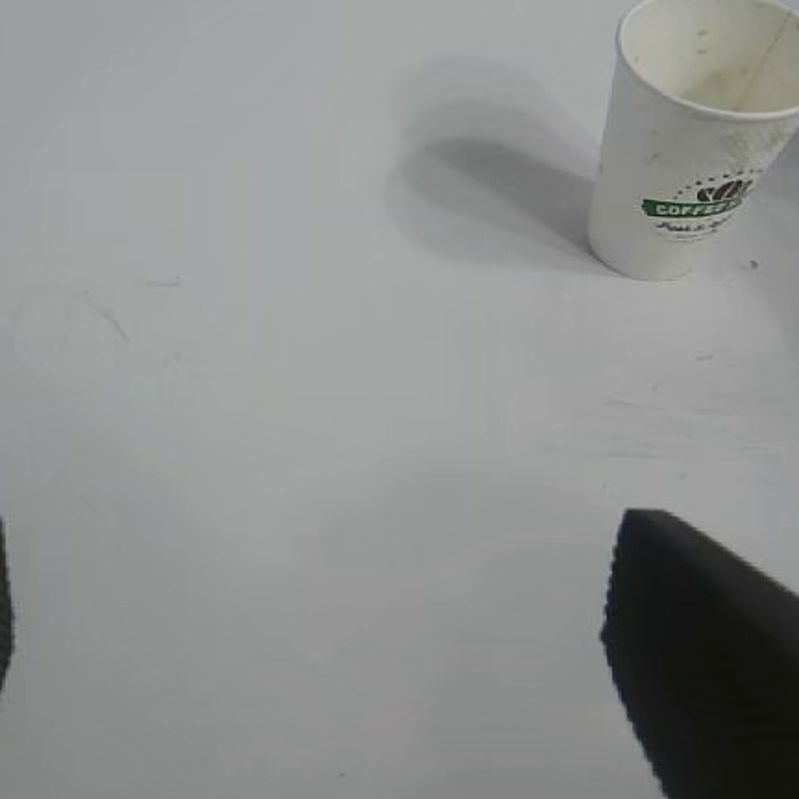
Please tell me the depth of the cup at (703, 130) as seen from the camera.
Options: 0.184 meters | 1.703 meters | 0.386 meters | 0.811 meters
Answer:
0.386 meters
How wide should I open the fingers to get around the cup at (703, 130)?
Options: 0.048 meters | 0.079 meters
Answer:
0.079 meters
